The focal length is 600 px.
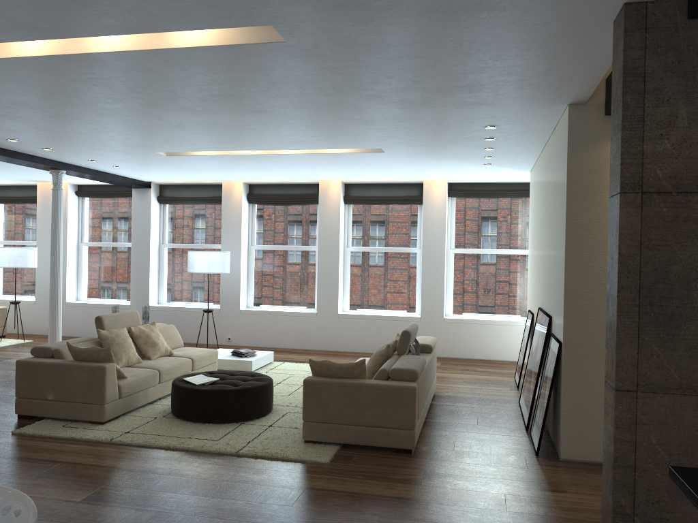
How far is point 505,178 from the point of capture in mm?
9784

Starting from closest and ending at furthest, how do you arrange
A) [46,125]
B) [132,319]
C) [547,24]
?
[547,24]
[46,125]
[132,319]

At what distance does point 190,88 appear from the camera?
4.82 m

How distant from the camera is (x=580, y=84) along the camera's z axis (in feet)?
14.7

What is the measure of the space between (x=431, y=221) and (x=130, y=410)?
5901mm

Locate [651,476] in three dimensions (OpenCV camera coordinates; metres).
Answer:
(1.53, 1.08, 3.05)

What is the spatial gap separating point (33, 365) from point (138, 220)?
5.90 m

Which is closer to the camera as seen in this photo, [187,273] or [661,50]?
[661,50]

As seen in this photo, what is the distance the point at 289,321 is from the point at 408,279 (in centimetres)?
226

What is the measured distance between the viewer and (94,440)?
5.32 metres

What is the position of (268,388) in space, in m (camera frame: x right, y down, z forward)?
(-0.83, 1.31, 6.24)

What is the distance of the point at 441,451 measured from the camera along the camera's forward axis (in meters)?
5.25

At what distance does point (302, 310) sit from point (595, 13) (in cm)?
838

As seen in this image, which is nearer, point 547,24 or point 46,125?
point 547,24

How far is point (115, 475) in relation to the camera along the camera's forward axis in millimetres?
4525

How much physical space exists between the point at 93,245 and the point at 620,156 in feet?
36.2

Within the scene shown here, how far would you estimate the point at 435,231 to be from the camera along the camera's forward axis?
10.3 m

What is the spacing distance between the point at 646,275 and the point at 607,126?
2379mm

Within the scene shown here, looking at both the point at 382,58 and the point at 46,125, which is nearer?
the point at 382,58

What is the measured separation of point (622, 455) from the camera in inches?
121

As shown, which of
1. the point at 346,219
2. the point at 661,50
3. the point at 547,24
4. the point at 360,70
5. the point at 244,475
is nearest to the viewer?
the point at 661,50

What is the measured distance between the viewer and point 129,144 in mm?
7412

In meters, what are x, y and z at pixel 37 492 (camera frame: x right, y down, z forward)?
(-2.16, 1.60, 4.19)
